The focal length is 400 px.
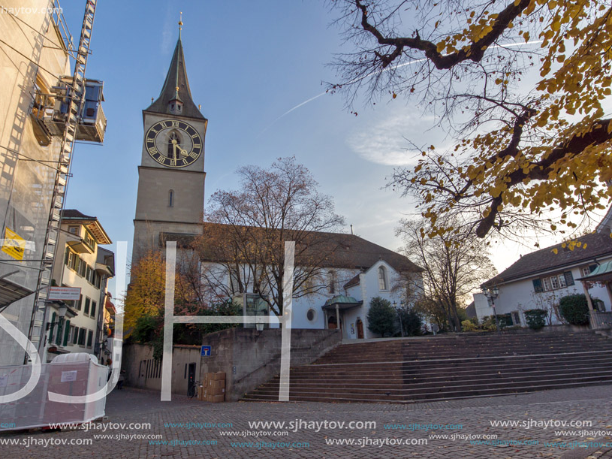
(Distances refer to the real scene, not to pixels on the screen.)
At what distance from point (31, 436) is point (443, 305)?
27809 mm

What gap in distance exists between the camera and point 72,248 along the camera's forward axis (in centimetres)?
2694

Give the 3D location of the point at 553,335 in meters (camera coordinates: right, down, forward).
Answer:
(12.26, 5.24, 20.24)

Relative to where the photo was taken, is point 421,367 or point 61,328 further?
point 61,328

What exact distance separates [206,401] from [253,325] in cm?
375

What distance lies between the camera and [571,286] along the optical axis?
29442 mm

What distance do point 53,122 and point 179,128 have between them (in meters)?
30.4

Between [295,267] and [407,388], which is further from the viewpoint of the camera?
[295,267]

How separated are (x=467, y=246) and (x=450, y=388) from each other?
1673 centimetres

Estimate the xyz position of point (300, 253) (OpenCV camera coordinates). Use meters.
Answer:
(-0.28, 1.23, 20.64)

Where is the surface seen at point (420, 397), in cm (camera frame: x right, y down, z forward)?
(338, 497, 1204)

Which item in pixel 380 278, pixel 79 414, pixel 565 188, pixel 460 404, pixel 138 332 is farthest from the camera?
pixel 380 278

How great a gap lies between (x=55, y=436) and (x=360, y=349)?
13.0 meters

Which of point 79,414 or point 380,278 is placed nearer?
point 79,414

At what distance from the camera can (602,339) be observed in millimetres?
19451

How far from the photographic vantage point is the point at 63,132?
15.9m

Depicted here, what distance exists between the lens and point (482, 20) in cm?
508

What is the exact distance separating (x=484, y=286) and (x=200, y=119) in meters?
34.3

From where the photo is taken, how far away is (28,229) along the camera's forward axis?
47.3 ft

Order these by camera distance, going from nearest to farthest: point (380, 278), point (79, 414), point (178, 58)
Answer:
point (79, 414), point (380, 278), point (178, 58)

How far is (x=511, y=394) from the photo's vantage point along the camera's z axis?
1253 cm

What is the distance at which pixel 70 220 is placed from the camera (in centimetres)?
2804

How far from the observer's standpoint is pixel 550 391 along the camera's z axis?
12502 millimetres
